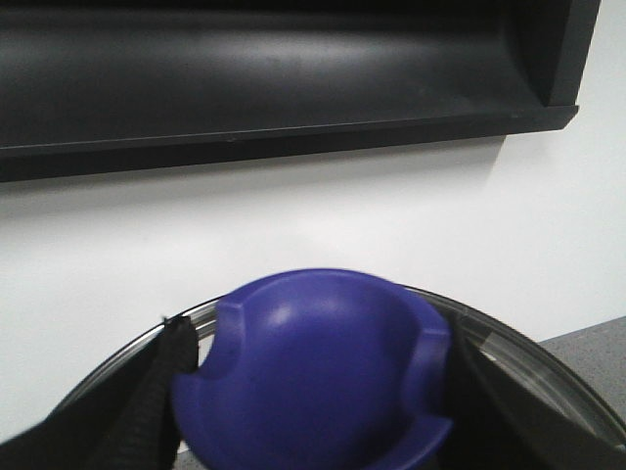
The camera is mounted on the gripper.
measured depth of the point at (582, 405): 0.17 metres
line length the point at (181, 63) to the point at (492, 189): 0.36 metres
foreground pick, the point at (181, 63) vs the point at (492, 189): the point at (181, 63)
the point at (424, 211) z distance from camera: 0.51 metres
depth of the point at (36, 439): 0.06 metres
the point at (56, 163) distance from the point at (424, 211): 0.35 metres
